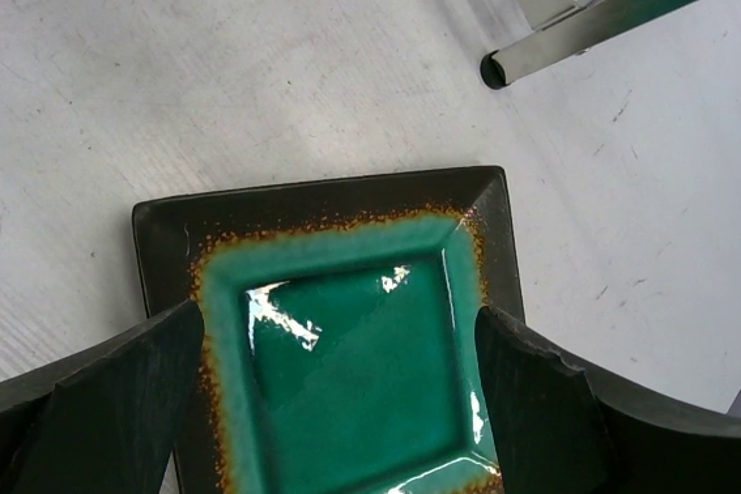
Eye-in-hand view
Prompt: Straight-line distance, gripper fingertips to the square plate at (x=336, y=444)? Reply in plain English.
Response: Measured from the fingertips, the square plate at (x=336, y=444) is 14.1 cm away.

